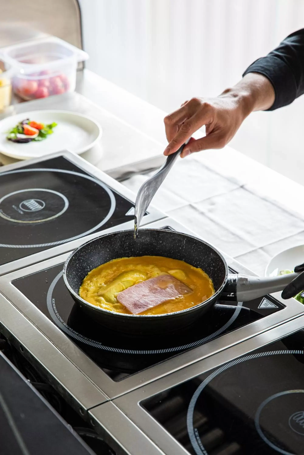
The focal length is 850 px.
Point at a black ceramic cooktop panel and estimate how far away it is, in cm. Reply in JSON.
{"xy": [124, 346], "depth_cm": 122.0}
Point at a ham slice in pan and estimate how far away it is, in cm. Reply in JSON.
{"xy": [151, 293], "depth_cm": 129.3}
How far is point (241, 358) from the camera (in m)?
1.204
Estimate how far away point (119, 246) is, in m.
1.394
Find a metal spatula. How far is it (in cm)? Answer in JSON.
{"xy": [152, 188], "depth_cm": 140.2}
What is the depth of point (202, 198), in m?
1.758
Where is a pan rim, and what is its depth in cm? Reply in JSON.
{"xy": [144, 315], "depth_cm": 118.7}
